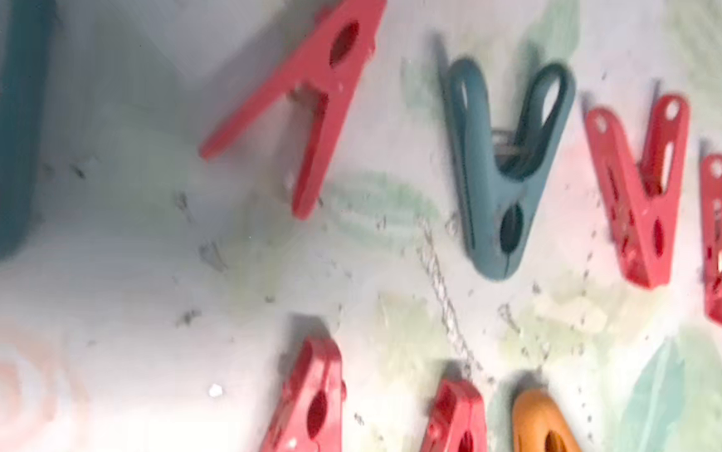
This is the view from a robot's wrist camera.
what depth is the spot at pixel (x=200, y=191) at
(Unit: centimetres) roughly 14.0cm
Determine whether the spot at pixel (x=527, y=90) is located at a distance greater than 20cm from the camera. nope
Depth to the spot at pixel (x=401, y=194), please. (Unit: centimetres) roughly 15.7cm
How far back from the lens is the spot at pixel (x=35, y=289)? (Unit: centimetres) roughly 13.4cm
